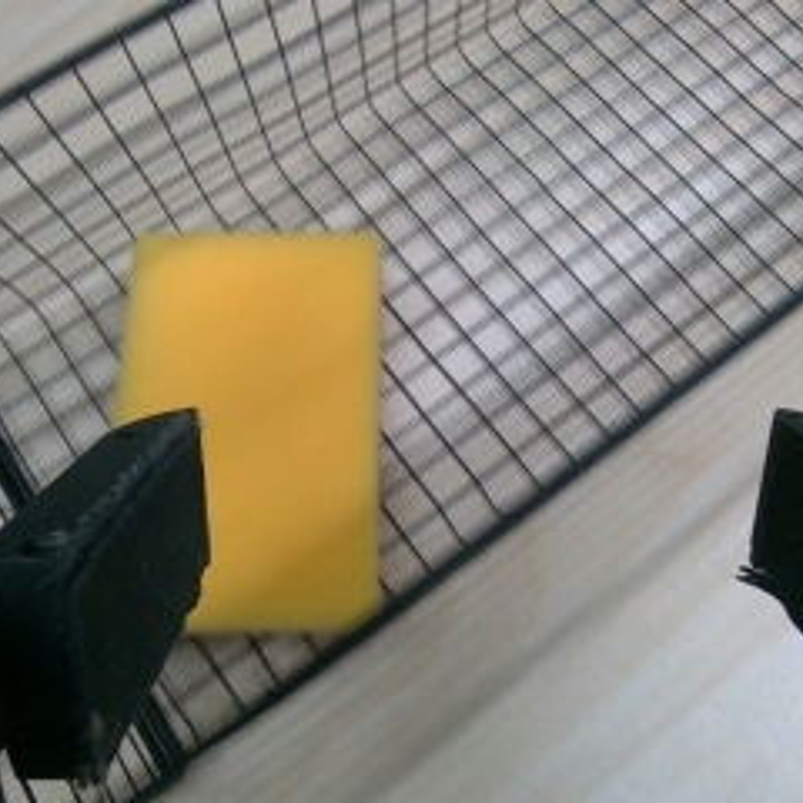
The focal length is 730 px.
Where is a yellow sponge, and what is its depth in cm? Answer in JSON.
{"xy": [255, 416], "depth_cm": 19.7}
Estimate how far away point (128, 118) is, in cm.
25.2
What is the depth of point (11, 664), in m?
0.064
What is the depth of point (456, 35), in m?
0.259
